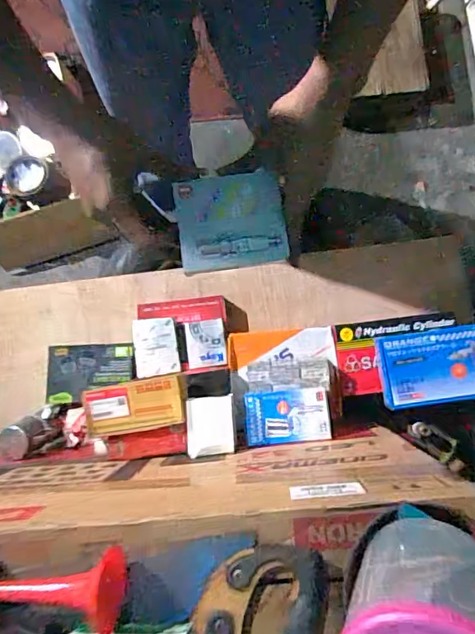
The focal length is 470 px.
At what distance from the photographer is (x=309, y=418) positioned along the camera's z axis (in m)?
0.85

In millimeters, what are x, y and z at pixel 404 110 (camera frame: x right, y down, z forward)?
(493, -610, 1317)

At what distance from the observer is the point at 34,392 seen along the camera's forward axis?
3.385 ft

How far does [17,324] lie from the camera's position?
3.584 ft

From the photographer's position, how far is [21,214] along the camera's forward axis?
1232 millimetres

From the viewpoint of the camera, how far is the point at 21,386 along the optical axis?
1.04 m

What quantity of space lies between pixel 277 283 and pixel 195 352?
0.26 metres

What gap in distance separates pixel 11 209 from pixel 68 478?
2.553 ft

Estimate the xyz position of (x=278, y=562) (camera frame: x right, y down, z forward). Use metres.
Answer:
(0.040, 0.233, 0.489)

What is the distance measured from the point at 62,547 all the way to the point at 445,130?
1.35m

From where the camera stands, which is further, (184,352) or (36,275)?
(36,275)

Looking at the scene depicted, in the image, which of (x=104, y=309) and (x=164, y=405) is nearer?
(x=164, y=405)

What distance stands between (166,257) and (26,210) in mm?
421

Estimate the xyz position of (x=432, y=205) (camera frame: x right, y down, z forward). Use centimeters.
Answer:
(54.3, -31.3, 127.2)

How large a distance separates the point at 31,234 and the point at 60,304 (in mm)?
333

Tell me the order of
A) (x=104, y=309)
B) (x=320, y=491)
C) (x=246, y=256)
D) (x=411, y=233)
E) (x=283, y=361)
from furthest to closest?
(x=411, y=233) > (x=104, y=309) > (x=283, y=361) > (x=320, y=491) > (x=246, y=256)

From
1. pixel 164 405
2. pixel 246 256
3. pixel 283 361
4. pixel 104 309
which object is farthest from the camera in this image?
pixel 104 309

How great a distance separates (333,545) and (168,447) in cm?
42.3

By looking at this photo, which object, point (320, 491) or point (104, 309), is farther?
point (104, 309)

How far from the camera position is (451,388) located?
0.82 meters

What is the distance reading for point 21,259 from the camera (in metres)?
1.30

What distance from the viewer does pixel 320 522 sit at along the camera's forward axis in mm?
498

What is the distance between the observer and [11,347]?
1.08 meters
